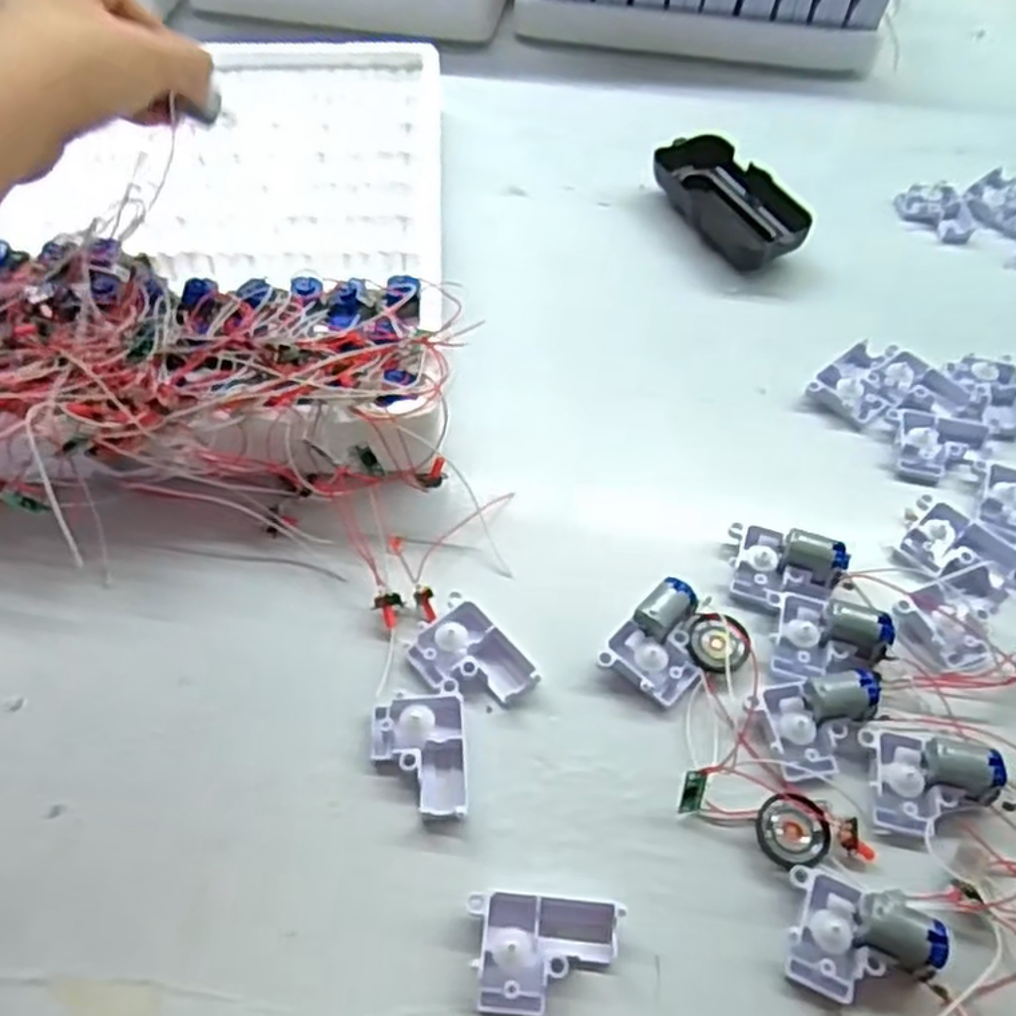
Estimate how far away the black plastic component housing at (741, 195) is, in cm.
52.2
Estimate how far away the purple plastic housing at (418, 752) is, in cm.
32.3
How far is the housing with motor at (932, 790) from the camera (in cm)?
31.6
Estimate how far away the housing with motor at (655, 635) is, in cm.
34.9
